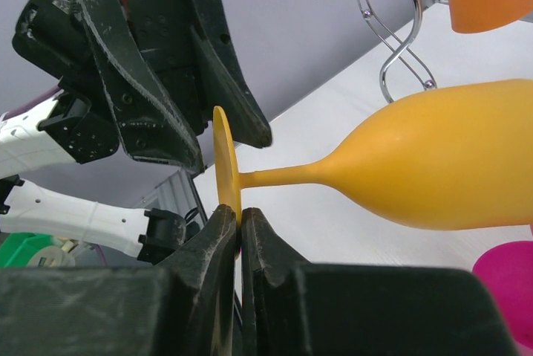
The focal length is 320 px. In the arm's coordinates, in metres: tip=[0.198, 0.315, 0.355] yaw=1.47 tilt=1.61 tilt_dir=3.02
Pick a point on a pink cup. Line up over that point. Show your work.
Pink cup: at (517, 268)
Going straight down, the gripper lands at: (239, 215)
Error right in the picture ≈ 0.141 m
Error up in the picture ≈ 0.033 m, ignoring height (the point only appears below the landing spot because of the viewpoint)
Picture right, in the arm's axes = (cos(yaw), sin(yaw)) = (cos(1.47), sin(1.47)) = (0.101, 0.995)
Picture up, in the arm's axes = (-sin(yaw), cos(yaw)) = (-0.995, 0.101)
Move = error right × picture right + error up × picture up = 0.141 × (0.101, 0.995) + 0.033 × (-0.995, 0.101) = (-0.019, 0.144) m
New position = tip + move = (0.198, 0.315) + (-0.019, 0.144) = (0.179, 0.459) m
Distance to move = √((-0.019)² + 0.144²) = 0.145 m
Lined up before the move (within 0.02 m)? 0.145 ≥ 0.02, so no
